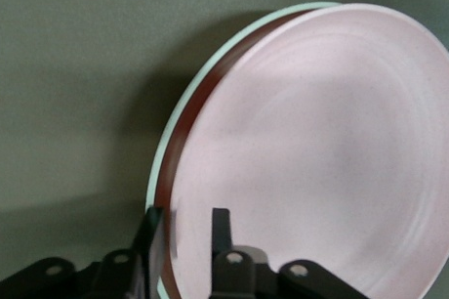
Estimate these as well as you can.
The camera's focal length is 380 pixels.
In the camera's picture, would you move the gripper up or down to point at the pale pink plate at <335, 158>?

Up

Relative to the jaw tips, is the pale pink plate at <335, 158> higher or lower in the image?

Higher

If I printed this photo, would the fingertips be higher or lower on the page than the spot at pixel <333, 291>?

Higher

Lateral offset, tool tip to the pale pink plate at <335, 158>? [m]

Right 0.081 m

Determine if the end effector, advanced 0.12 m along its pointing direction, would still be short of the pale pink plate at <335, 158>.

No

